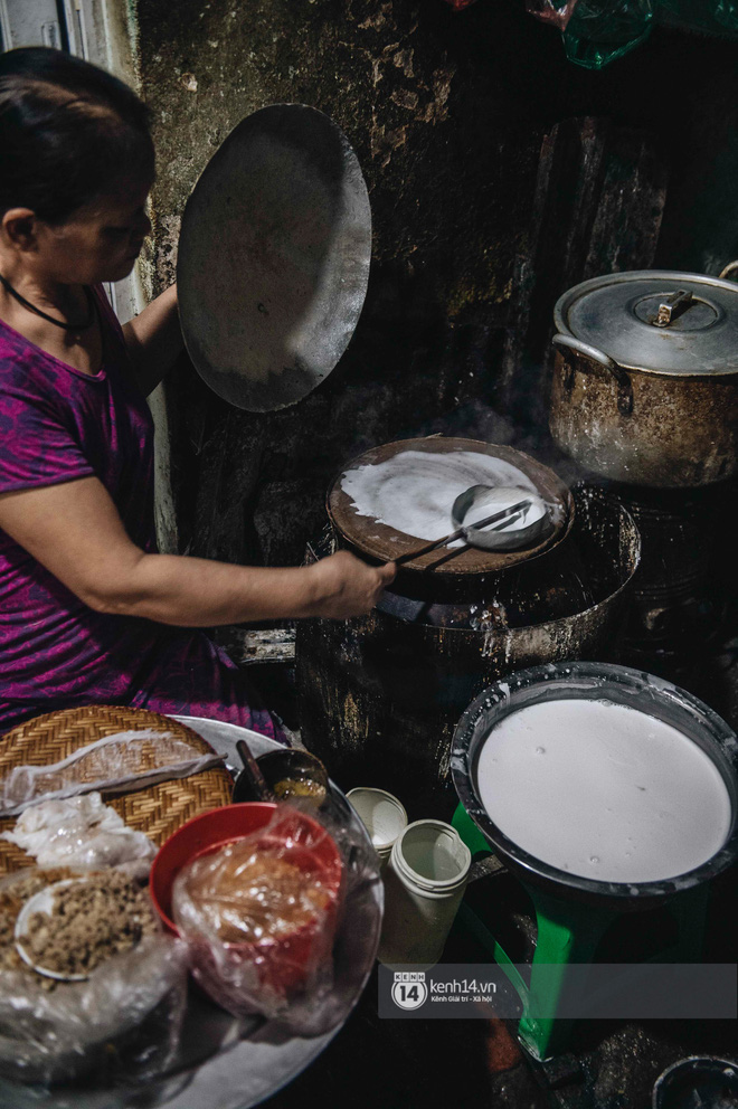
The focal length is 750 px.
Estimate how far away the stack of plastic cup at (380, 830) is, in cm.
282.0
